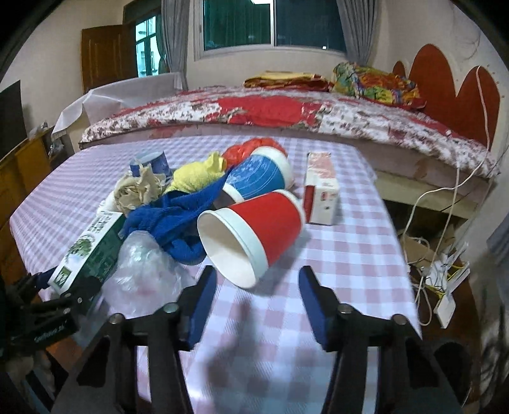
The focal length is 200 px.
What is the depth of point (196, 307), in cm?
7.8
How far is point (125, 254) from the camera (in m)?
0.132
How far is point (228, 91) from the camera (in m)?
0.829
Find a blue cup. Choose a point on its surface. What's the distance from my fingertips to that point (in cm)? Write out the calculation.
Where the fingertips would meet: at (258, 273), depth: about 12.9 cm
Blue cup: at (266, 171), depth: about 21.0 cm
Ahead = object depth - fingertip depth = 21.0 - 12.9 = 8.1 cm
Right of the fingertips: about 0.9 cm
Down from the fingertips: about -8.9 cm
Total distance = sqrt(ahead^2 + right^2 + down^2) = sqrt(8.1^2 + 0.9^2 + (-8.9)^2) = 12.1 cm
